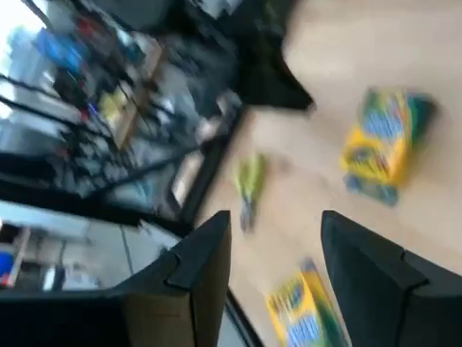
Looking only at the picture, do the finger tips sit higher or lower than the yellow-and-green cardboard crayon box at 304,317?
The finger tips are higher in the picture.
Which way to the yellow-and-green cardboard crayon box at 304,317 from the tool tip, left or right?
The yellow-and-green cardboard crayon box at 304,317? right.
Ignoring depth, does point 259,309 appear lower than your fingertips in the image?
Yes.
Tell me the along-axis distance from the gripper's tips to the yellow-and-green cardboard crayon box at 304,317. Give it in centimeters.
17.3 cm forward.
